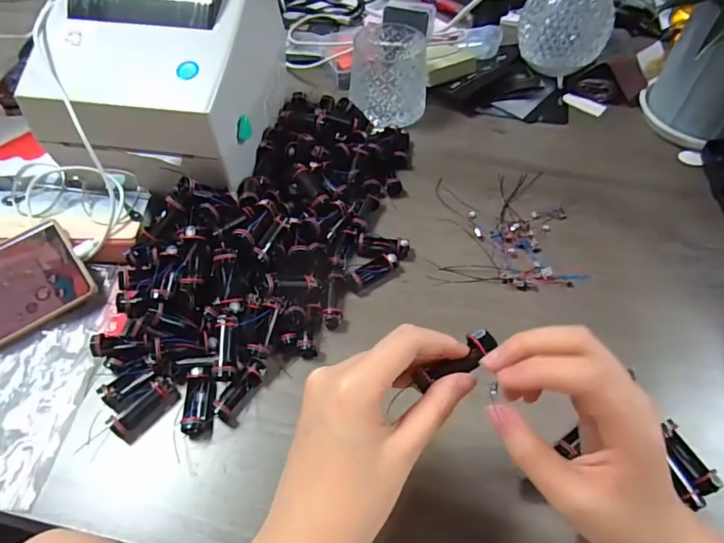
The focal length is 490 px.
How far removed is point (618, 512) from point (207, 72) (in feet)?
1.307

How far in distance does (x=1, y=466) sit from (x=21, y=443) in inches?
0.69

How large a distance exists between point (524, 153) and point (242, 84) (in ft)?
1.006

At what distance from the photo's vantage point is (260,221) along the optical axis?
39.7 cm

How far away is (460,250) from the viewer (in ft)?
1.491

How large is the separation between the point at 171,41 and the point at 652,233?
46.4 cm

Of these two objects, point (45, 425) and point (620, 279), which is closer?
point (45, 425)

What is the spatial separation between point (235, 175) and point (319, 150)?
0.297ft

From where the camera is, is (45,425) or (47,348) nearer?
(45,425)

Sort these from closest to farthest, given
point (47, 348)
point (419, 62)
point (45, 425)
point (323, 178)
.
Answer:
1. point (45, 425)
2. point (47, 348)
3. point (323, 178)
4. point (419, 62)

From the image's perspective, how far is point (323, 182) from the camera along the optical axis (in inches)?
18.60

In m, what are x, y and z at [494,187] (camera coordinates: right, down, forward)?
(0.136, -0.086, 0.503)

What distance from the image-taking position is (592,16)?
1.778 feet

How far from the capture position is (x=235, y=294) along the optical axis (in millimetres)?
392

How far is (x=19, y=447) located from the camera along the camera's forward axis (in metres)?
0.350

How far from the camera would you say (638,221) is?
0.478 meters

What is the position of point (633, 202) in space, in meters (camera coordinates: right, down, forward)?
(0.277, -0.071, 0.501)

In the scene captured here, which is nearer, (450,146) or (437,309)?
(437,309)

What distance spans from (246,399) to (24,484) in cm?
15.6

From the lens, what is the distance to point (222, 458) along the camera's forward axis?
350 millimetres

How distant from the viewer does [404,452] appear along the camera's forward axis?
0.237 metres

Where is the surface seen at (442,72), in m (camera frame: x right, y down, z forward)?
(0.095, -0.234, 0.578)

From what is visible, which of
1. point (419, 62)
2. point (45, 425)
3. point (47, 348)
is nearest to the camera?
point (45, 425)
